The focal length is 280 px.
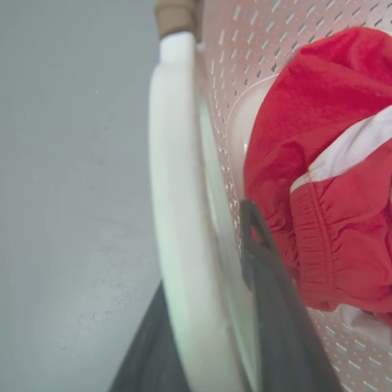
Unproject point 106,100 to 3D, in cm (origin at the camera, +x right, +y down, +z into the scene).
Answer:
(-8.3, -9.0, 27.0)

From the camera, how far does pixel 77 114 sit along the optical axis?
10.75 inches

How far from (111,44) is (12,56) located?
0.10m

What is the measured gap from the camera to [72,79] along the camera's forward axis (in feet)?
0.90

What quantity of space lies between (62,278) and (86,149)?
11.9 cm

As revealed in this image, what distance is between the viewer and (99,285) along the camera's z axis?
0.860ft

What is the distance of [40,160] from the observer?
277mm

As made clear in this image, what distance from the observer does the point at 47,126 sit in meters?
0.28

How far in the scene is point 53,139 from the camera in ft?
0.90

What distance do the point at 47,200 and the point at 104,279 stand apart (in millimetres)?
89

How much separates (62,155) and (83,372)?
190mm

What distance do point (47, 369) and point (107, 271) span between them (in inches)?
3.60

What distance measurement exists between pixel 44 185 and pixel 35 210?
25mm

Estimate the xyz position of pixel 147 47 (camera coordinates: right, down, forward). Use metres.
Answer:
(-0.045, -0.139, 0.263)

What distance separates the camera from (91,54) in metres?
0.27

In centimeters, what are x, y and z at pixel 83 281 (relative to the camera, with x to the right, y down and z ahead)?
(-10.0, 7.7, 26.4)

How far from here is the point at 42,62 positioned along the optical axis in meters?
0.28

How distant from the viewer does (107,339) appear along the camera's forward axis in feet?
0.80
